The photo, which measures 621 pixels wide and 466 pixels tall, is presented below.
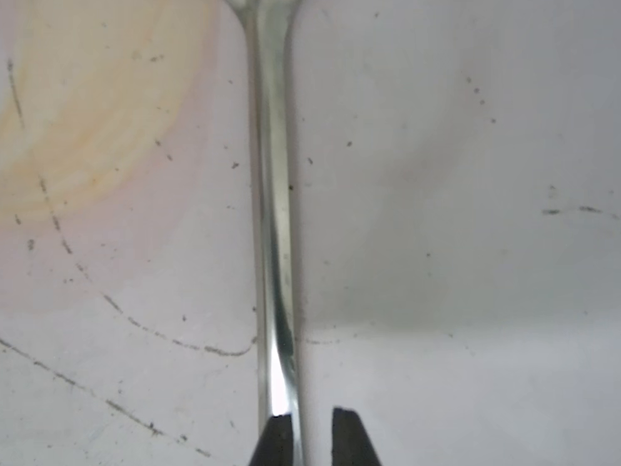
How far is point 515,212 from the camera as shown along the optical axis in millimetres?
103

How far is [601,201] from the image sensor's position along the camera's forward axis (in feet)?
0.33

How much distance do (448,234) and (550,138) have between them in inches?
1.24

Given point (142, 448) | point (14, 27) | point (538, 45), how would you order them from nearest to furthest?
point (538, 45) < point (14, 27) < point (142, 448)

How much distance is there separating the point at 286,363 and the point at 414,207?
56 mm

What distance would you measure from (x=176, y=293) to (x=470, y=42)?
0.331 feet

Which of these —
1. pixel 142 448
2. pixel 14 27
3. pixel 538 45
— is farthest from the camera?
pixel 142 448

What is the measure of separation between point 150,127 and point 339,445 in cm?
8.7

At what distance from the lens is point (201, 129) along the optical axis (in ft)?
0.36

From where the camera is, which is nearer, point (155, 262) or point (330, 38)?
point (330, 38)

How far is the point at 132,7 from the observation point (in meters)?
0.11

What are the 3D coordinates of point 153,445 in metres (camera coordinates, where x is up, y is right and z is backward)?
(-0.064, -0.051, -0.142)

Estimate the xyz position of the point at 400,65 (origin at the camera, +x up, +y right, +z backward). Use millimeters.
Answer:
(38, 22, -99)

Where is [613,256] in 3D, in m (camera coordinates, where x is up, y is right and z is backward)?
(-0.005, 0.073, -0.102)

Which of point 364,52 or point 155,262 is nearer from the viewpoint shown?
point 364,52

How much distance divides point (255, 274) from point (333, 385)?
37mm

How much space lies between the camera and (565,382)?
11.2 centimetres

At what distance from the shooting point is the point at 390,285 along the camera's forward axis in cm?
11.4

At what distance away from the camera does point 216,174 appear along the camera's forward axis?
0.374 feet

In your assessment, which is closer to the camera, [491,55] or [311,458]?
[491,55]

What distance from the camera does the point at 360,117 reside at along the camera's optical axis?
0.340ft

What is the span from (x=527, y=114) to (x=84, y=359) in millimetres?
145

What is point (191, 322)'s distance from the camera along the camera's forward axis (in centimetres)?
12.7
